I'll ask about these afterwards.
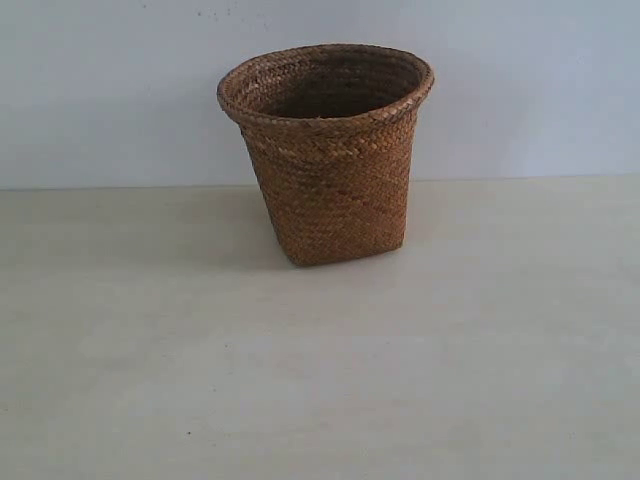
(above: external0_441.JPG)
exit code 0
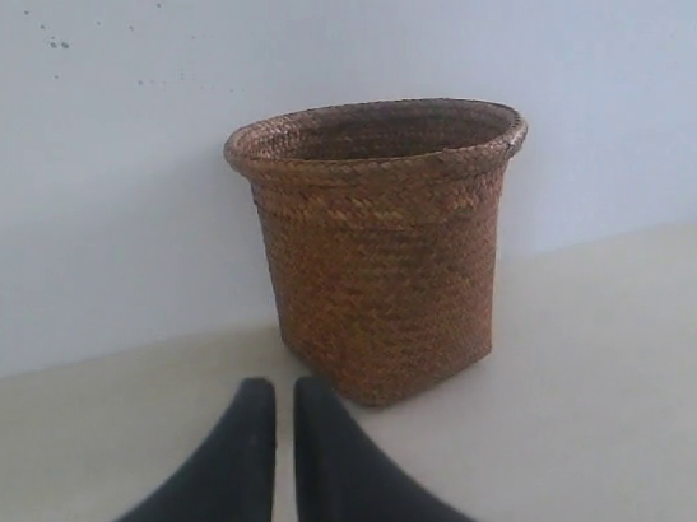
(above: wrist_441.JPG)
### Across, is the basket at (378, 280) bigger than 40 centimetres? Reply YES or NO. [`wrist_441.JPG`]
NO

